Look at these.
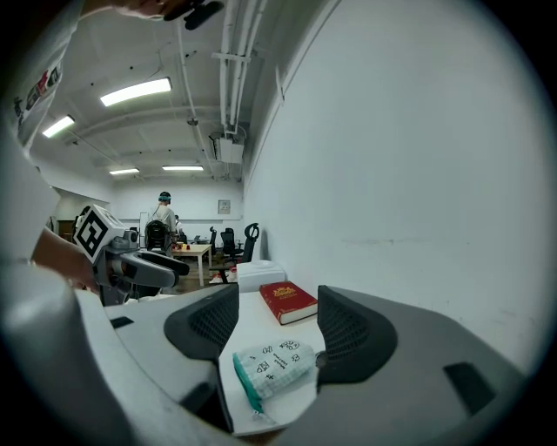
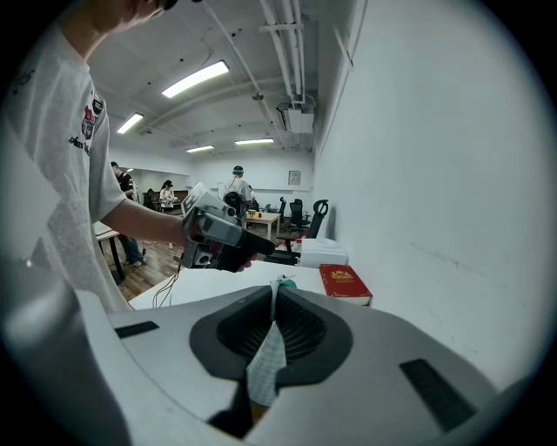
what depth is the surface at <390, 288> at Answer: It's 32.6 centimeters away.
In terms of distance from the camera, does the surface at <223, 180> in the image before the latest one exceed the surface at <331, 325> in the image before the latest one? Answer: yes
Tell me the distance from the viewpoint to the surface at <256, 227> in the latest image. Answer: The camera is 491.3 centimeters from the surface at <256, 227> in the latest image.
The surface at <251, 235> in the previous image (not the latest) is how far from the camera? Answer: Close to 130.9 centimeters.
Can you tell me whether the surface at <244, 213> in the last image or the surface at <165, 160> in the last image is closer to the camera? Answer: The surface at <244, 213> in the last image.
